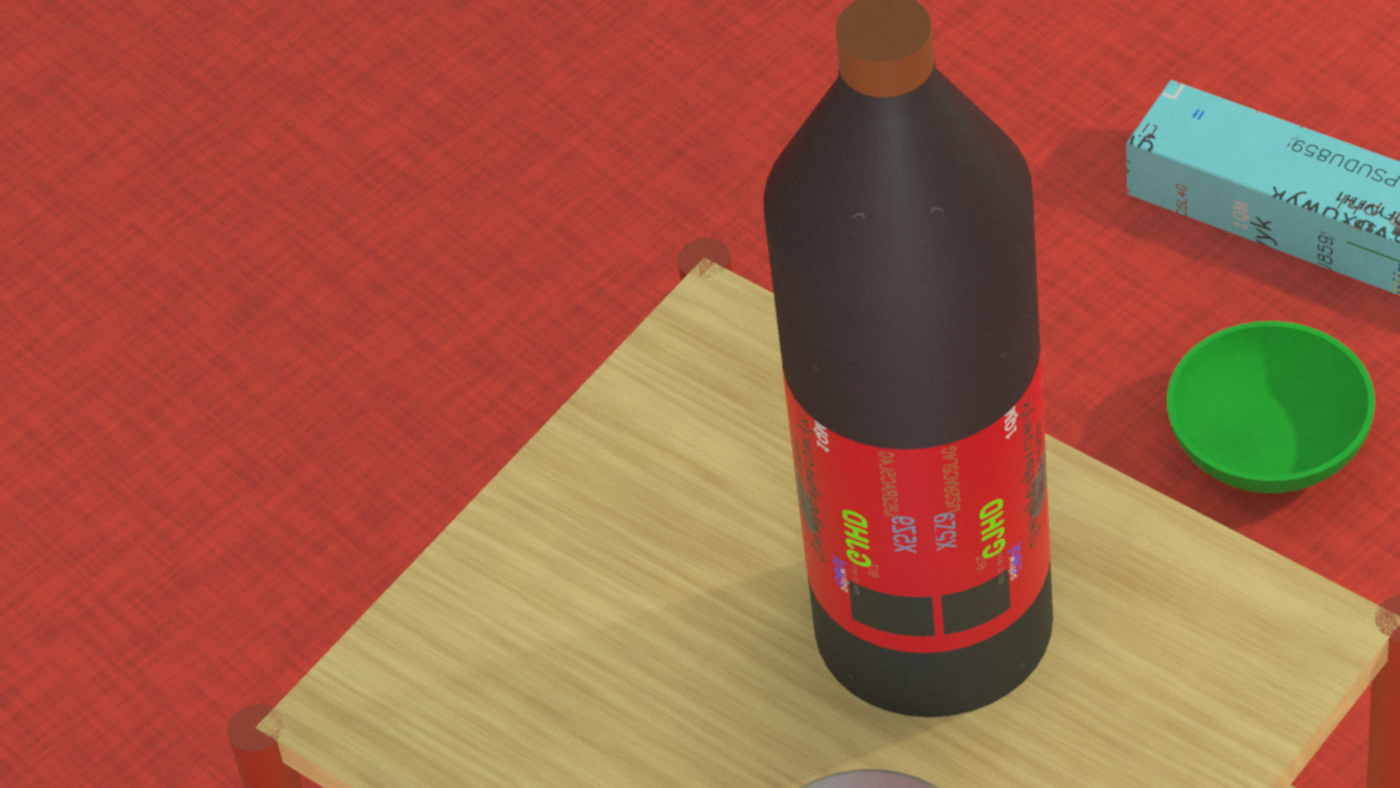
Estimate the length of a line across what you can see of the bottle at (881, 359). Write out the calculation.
True span ≈ 8.7 cm
Edges: (782, 366), (1040, 349)
Span in pixels = sqrt((1040 - 782)^2 + (366 - 349)^2) = 259 px
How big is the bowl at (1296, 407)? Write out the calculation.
True span ≈ 9.5 cm
Edges: (1167, 407), (1374, 407)
Span in pixels = 1374 - 1167 = 207 px
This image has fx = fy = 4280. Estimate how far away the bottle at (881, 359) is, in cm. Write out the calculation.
Distance = focal length * true span / span in pixels = 4280 * 8.7 / 259 = 143.8 cm
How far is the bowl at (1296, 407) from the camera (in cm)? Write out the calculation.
Distance = focal length * true span / span in pixels = 4280 * 9.5 / 207 = 196.4 cm
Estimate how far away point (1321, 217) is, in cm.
203.6
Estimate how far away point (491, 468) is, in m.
2.031
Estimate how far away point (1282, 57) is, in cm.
215.3
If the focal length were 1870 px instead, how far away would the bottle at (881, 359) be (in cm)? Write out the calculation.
Distance = focal length * true span / span in pixels = 1870 * 8.7 / 259 = 62.8 cm
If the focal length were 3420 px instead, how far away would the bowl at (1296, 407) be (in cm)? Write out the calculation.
Distance = focal length * true span / span in pixels = 3420 * 9.5 / 207 = 157.0 cm
